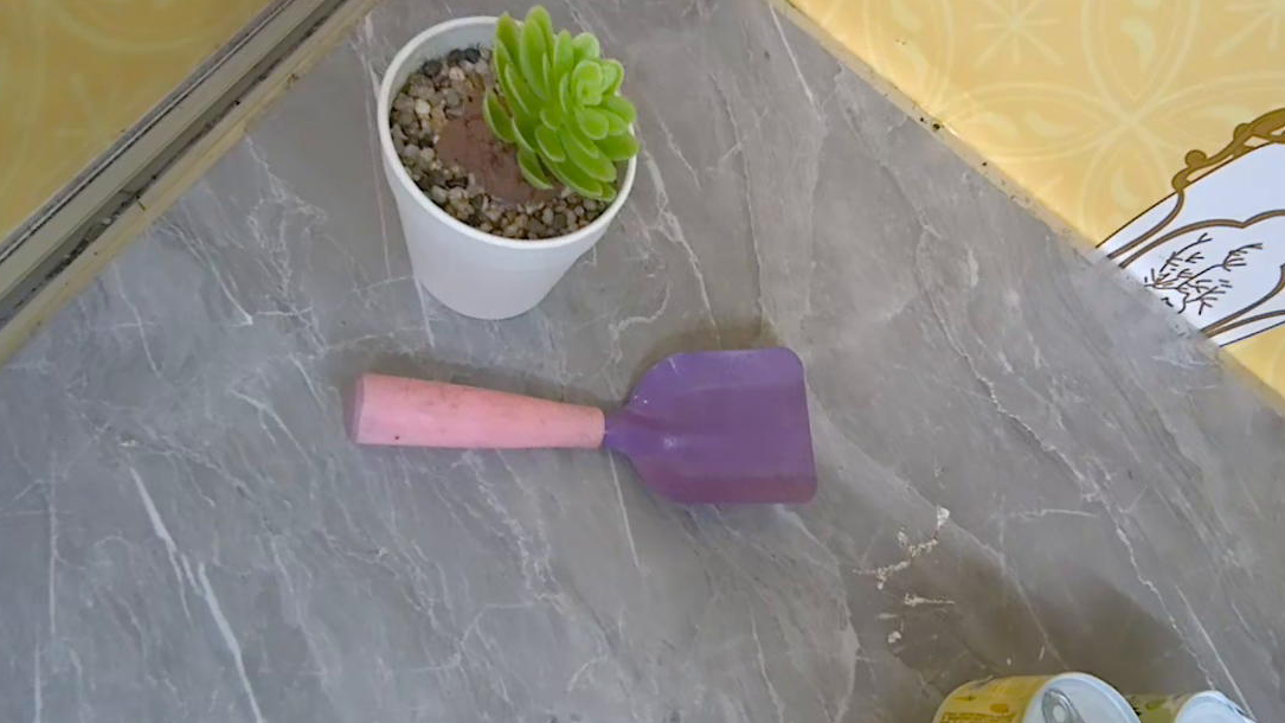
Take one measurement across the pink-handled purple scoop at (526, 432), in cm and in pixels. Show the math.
Real span ~ 19.8 cm
Edges: (352, 437), (809, 424)
Apparent span = sqrt((809 - 352)**2 + (437 - 424)**2) = 457 px
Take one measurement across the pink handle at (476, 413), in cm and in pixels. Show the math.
Real span ~ 10.1 cm
Edges: (348, 407), (604, 420)
Apparent span = sqrt((604 - 348)**2 + (420 - 407)**2) = 256 px
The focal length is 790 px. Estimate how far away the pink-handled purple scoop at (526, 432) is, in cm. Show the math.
Distance from the camera = focal length * real span / apparent span = 790 * 19.8 / 457 = 34.2 cm
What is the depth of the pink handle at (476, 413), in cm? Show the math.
Distance from the camera = focal length * real span / apparent span = 790 * 10.1 / 256 = 31.2 cm
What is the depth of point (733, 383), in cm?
37.5
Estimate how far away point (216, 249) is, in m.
0.322
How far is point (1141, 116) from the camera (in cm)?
48.1
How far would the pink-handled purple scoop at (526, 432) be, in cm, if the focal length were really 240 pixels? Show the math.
Distance from the camera = focal length * real span / apparent span = 240 * 19.8 / 457 = 10.4 cm
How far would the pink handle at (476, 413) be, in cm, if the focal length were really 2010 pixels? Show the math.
Distance from the camera = focal length * real span / apparent span = 2010 * 10.1 / 256 = 79.3 cm
